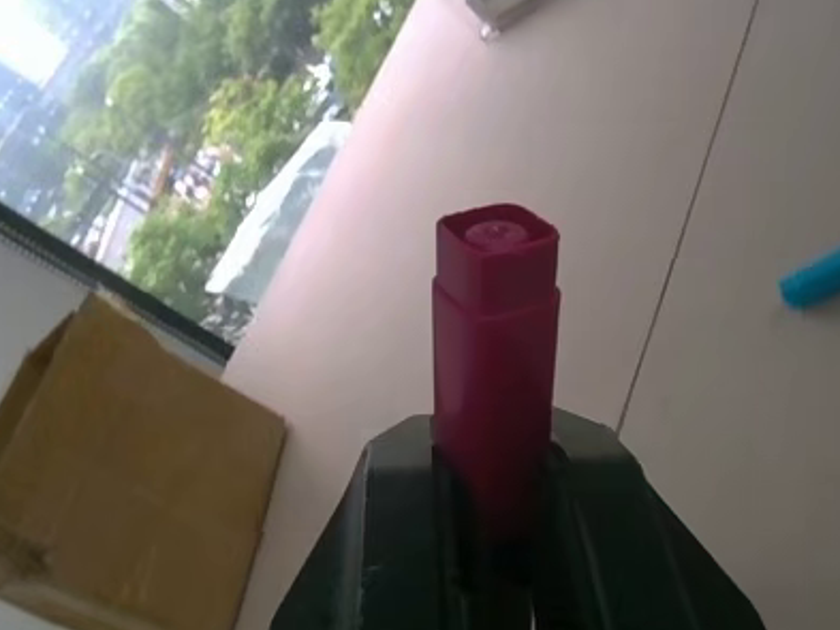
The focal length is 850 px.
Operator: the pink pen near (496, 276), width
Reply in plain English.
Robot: roughly 11 mm
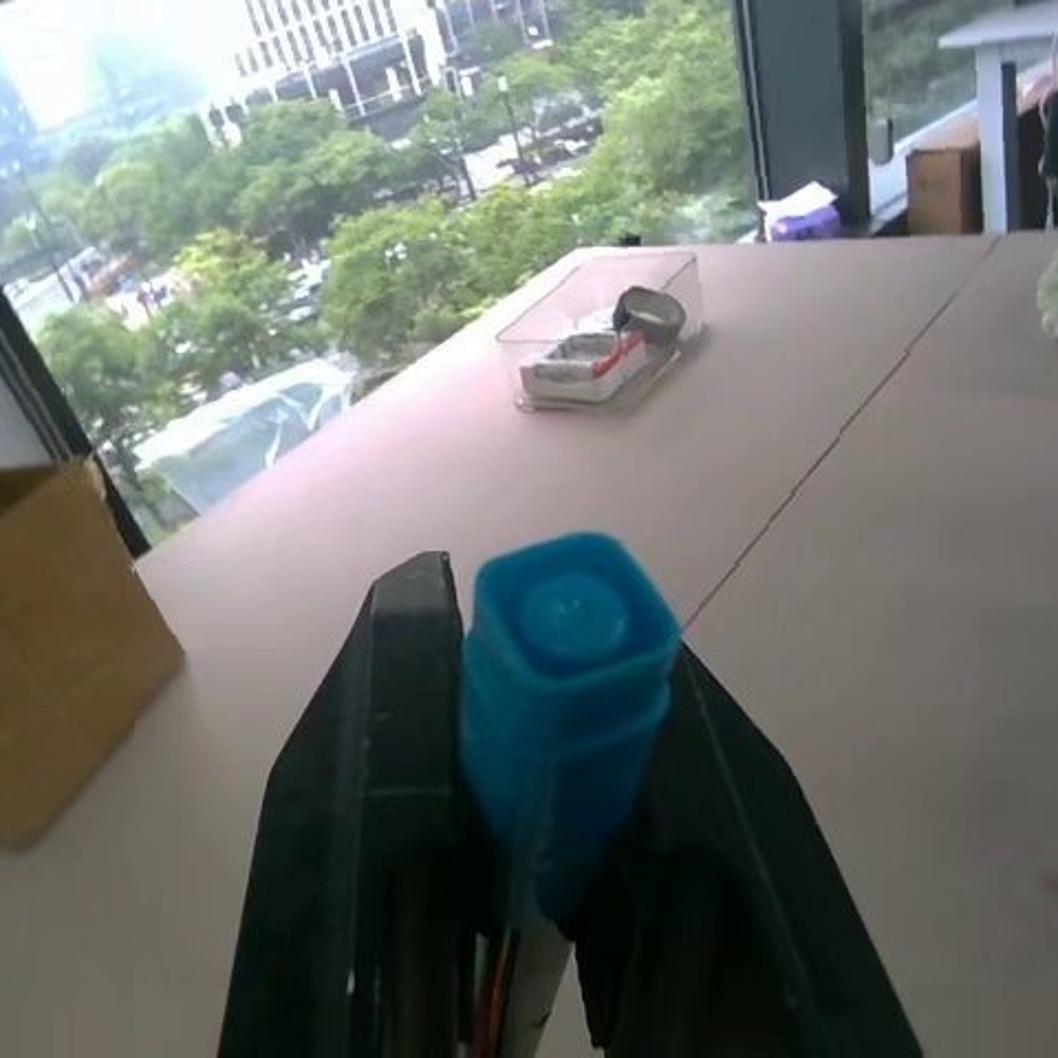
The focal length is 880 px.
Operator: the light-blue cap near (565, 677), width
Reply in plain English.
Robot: roughly 13 mm
